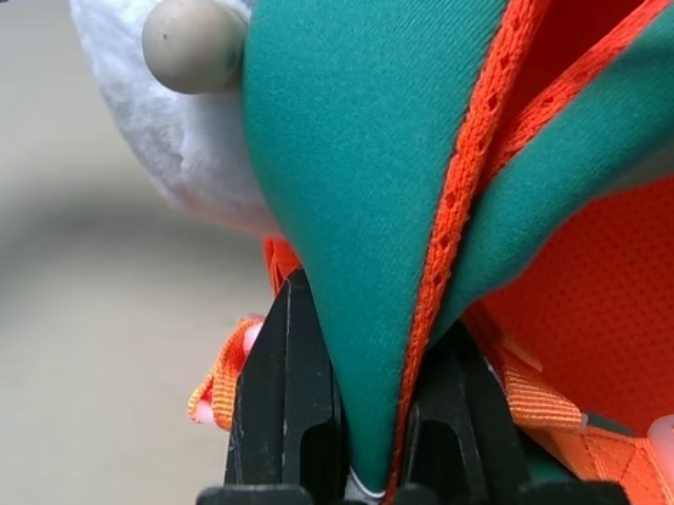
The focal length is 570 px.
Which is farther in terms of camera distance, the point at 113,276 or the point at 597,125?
the point at 113,276

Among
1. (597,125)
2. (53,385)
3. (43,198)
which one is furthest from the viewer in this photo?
(43,198)

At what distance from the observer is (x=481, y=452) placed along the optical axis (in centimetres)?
7.3

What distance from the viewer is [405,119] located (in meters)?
0.069

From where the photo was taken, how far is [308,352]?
8.7 centimetres

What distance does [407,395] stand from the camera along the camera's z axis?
78 millimetres

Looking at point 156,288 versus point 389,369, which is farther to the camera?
point 156,288

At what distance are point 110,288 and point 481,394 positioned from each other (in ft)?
1.005

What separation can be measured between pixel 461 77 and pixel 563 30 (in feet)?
0.051

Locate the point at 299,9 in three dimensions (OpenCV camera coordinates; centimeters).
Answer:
(-0.5, -3.3, 7.6)

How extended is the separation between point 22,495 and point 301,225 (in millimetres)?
240

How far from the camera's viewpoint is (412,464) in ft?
0.256

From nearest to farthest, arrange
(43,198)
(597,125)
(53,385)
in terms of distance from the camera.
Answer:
(597,125)
(53,385)
(43,198)

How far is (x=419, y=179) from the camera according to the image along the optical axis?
6.8 centimetres

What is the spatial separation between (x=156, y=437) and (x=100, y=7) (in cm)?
21.6

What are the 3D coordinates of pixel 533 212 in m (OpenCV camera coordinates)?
(0.023, -0.005, 0.069)

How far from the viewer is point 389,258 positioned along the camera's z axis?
7.2 cm

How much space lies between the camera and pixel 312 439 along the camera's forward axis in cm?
7.5

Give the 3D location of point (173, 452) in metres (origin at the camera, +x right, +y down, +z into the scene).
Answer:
(-0.076, 0.093, 0.258)

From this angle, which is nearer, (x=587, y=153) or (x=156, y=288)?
(x=587, y=153)

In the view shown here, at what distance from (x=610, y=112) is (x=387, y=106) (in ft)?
0.084

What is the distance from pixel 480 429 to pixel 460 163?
36 millimetres

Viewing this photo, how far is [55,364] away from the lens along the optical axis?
0.298 m
